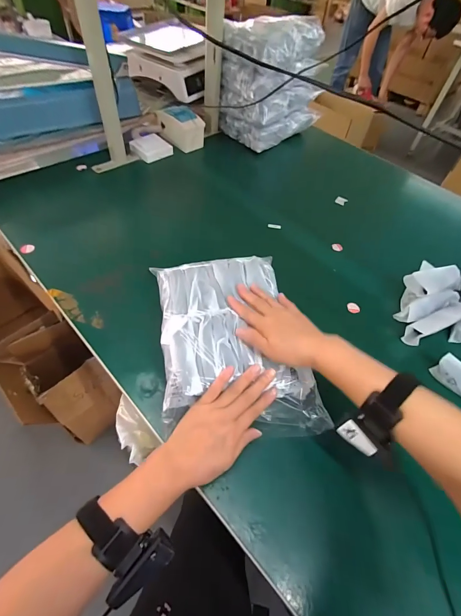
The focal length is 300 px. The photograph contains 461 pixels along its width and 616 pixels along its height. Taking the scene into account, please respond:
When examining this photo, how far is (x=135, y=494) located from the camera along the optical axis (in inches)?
12.31

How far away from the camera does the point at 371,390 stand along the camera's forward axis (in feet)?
1.048

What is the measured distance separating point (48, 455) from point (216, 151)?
151.0cm

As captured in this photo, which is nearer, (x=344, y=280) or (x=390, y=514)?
(x=390, y=514)

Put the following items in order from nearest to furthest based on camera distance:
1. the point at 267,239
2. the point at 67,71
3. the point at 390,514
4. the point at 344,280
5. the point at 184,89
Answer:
1. the point at 390,514
2. the point at 344,280
3. the point at 267,239
4. the point at 184,89
5. the point at 67,71

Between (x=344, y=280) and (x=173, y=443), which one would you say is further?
(x=344, y=280)

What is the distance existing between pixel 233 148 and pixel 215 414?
0.796 m

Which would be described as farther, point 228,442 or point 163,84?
point 163,84

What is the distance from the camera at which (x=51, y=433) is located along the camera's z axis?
1.425 meters

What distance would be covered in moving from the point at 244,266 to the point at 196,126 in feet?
1.767

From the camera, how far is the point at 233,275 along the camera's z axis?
512 millimetres

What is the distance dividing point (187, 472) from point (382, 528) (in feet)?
0.894

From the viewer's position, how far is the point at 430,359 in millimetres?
520

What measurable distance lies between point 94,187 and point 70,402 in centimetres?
61.1

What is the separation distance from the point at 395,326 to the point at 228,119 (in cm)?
74.5

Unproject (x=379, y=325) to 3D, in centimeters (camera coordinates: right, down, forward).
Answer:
(28.8, 3.3, 57.6)

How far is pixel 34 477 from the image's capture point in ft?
4.583

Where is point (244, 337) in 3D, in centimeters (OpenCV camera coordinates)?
(2.0, 4.1, 41.7)

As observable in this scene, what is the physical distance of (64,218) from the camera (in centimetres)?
74.2

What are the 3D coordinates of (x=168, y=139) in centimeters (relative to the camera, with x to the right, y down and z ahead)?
(-17.8, -48.6, 86.5)

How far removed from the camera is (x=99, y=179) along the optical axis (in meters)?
0.774

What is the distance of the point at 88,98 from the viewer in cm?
74.0

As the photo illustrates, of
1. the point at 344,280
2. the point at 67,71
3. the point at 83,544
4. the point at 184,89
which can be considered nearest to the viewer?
the point at 83,544
